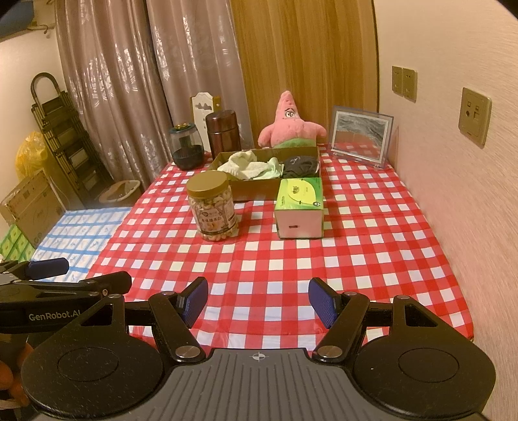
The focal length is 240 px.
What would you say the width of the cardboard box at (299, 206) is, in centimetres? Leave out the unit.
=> 9.6
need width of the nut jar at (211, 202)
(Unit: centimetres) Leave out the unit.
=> 9.0
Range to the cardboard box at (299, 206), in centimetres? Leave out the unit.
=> 46.5
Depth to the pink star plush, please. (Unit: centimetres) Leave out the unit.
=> 74.3
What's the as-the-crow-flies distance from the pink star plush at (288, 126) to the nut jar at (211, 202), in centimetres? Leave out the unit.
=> 41.8
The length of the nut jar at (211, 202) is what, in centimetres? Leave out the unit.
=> 15.9
